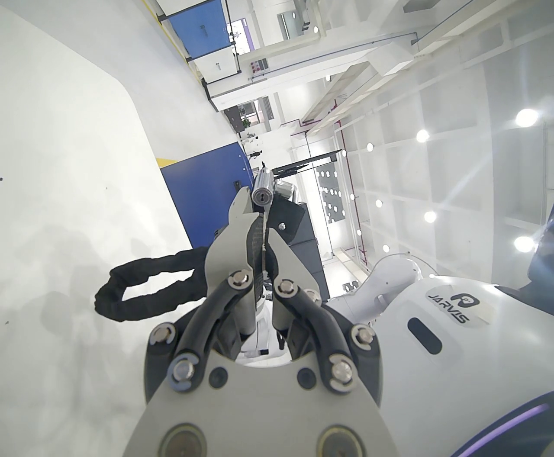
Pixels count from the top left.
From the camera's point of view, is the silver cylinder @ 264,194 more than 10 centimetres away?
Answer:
yes
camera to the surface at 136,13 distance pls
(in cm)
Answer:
219.6 centimetres from the camera.
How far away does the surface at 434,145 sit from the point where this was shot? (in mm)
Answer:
Depth: 4200 millimetres.
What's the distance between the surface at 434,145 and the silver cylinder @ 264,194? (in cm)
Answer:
Straight line: 572.4 centimetres.
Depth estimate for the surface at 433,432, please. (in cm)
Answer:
It's about 22.6 centimetres away.
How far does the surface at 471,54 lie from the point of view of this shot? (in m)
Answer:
3.094 metres, roughly.
